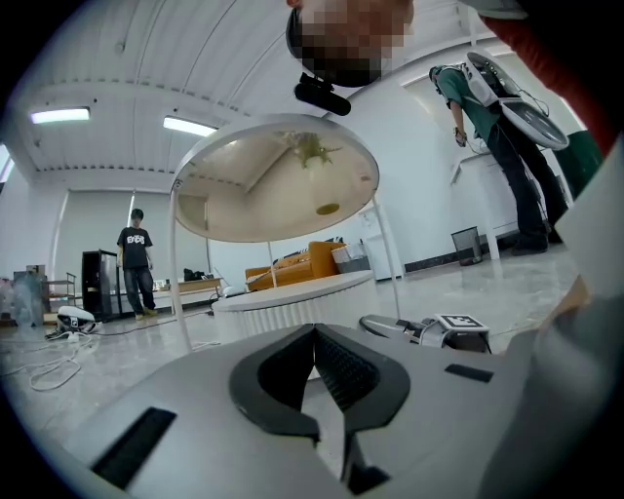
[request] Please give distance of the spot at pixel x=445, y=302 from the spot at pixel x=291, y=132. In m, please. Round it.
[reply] Around 0.73 m
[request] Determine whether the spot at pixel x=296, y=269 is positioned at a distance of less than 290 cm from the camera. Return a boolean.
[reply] True
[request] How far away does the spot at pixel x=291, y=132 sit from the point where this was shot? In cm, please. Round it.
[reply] Around 18 cm
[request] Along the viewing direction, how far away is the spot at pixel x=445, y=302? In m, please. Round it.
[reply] Around 0.45 m
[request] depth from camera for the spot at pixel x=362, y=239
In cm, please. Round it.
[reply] Around 149 cm
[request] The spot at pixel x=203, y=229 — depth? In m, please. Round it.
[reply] Around 0.41 m
